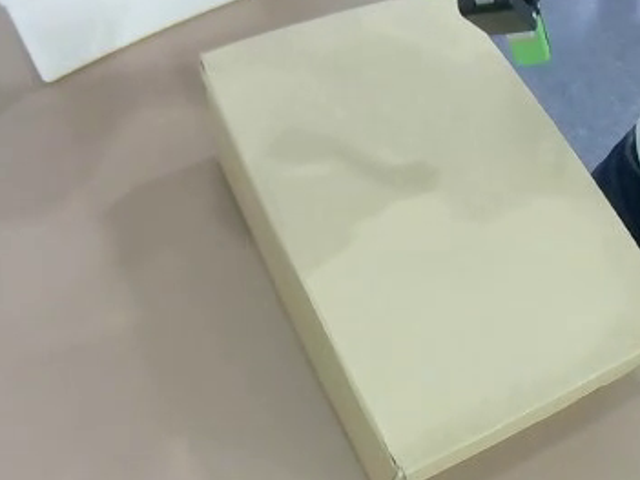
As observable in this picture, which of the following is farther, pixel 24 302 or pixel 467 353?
pixel 24 302

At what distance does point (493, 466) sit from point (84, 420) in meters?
0.313

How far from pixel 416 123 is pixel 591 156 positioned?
1539 mm

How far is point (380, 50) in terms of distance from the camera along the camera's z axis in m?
0.486

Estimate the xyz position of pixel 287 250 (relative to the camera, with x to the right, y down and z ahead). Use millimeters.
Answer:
(-20, 6, 408)

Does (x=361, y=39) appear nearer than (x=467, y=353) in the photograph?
No

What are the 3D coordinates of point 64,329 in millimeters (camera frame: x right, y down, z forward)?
(-211, 67, 513)

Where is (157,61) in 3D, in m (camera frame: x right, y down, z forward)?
(-0.168, -0.184, 0.651)

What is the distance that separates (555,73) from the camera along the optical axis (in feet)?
6.450

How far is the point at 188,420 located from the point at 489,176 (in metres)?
0.279

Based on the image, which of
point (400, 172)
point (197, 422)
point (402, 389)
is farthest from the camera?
point (197, 422)

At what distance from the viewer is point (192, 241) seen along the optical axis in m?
0.548

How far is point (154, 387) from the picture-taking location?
489mm

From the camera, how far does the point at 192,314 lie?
51.7 centimetres

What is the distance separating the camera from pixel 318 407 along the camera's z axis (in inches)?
18.89

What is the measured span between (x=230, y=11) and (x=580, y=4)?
1883 millimetres

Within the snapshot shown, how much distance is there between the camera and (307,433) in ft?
1.542

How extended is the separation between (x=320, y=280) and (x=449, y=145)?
0.133 m

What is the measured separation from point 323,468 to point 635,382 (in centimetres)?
26.0

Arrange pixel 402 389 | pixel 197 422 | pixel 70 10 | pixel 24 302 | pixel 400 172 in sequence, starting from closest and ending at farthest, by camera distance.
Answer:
pixel 402 389, pixel 400 172, pixel 197 422, pixel 24 302, pixel 70 10

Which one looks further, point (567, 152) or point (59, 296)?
point (59, 296)

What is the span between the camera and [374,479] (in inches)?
17.03

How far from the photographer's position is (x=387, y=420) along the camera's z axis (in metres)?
0.356
